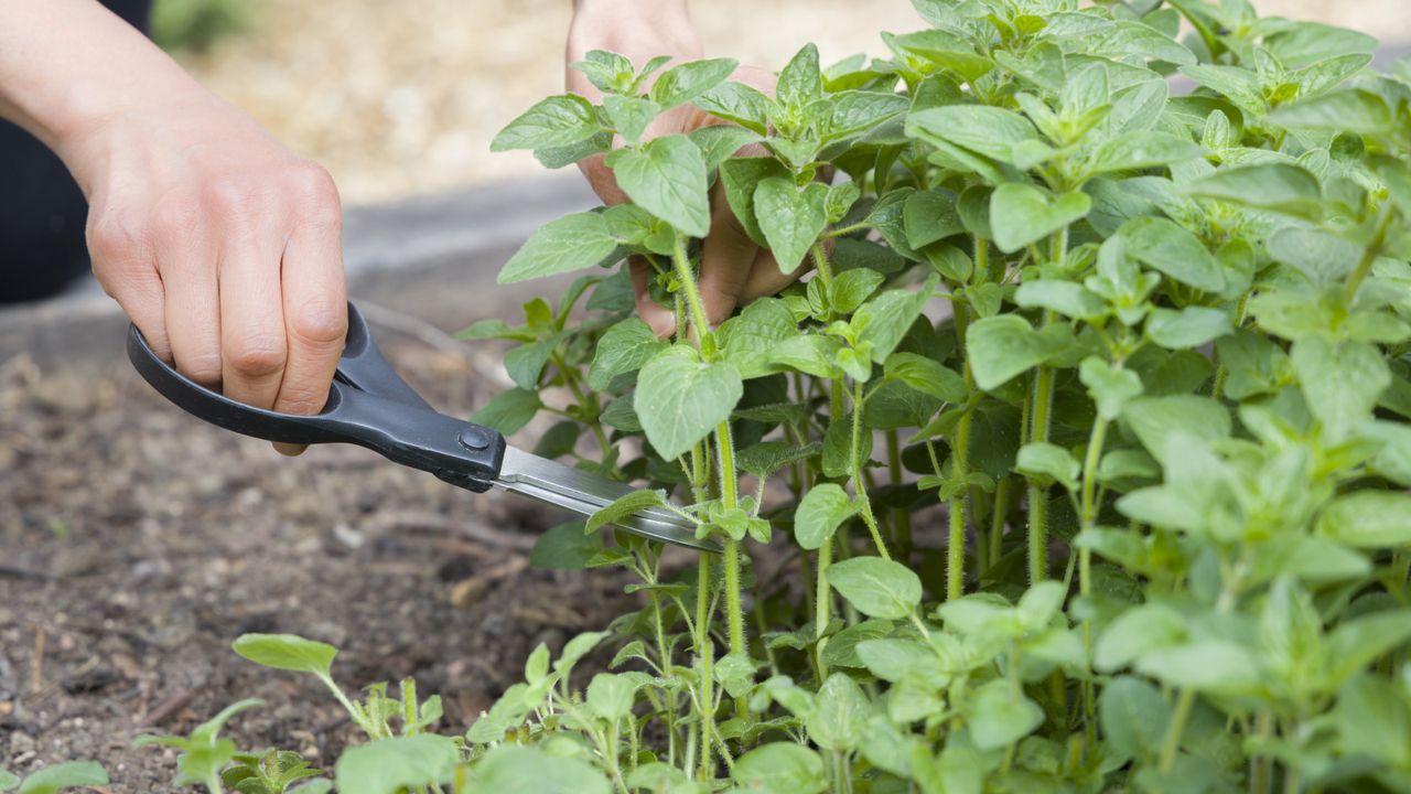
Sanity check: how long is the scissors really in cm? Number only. 20.2
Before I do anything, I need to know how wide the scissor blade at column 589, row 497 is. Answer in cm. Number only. 1.4
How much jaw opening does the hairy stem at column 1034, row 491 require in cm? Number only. 0.6
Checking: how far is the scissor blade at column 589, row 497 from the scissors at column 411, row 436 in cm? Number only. 6.2
